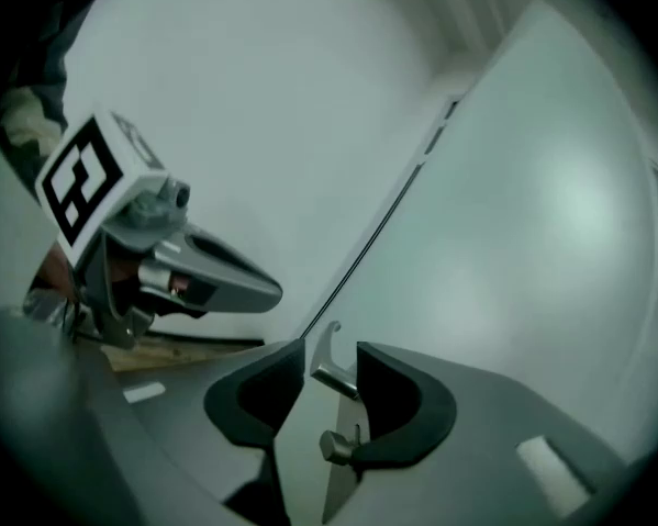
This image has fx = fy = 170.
**Question:** Please compare the surface at column 468, row 273 and the surface at column 424, row 234 and say which is nearer to the camera. Use a full sentence.
**Answer:** Checking the surface at column 468, row 273 against the surface at column 424, row 234, the one with less depth is the surface at column 468, row 273.

**Question:** Less than 50 centimetres from the camera: is that where the surface at column 412, row 250 is? Yes or no?
**Answer:** No.

**Question:** Compute the depth of the surface at column 286, row 113 in camera coordinates. In cm, please. Use a full sentence.
**Answer:** The range from the camera to the surface at column 286, row 113 is 54.8 centimetres.

**Question:** Checking: how far is the surface at column 468, row 273 from the surface at column 412, row 250 (cm)? Use a full sentence.
**Answer:** distance from the surface at column 468, row 273 to the surface at column 412, row 250 is roughly 24.3 centimetres

**Question:** Give me the range from the camera to the surface at column 435, row 168. In cm, please. Use a full sentence.
**Answer:** Measured from the camera, the surface at column 435, row 168 is 66.2 centimetres away.

**Question:** For this image, determine the depth of the surface at column 385, row 280. In cm, please. Use a full sentence.
**Answer:** The camera is separated from the surface at column 385, row 280 by 71.4 centimetres.

